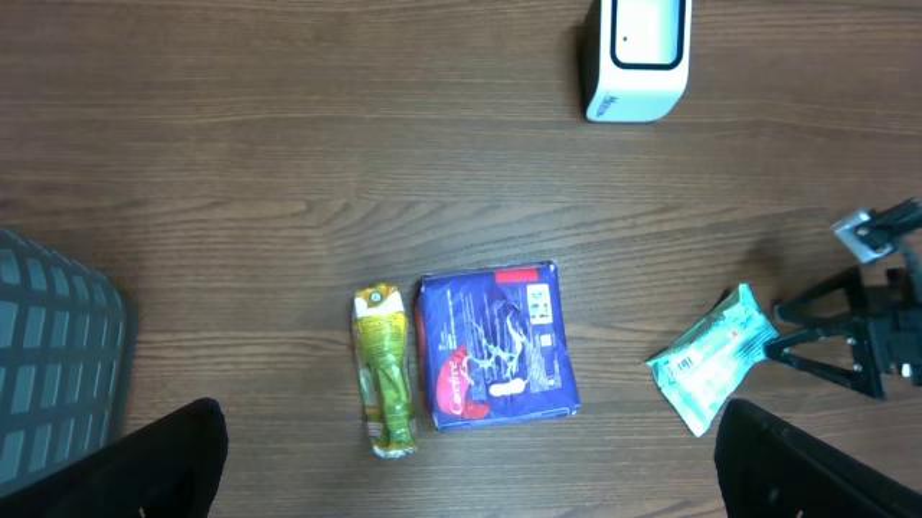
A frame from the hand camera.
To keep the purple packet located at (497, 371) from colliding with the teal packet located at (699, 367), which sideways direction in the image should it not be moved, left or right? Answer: right
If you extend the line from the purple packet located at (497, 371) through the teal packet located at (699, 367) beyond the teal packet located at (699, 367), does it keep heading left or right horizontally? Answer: right
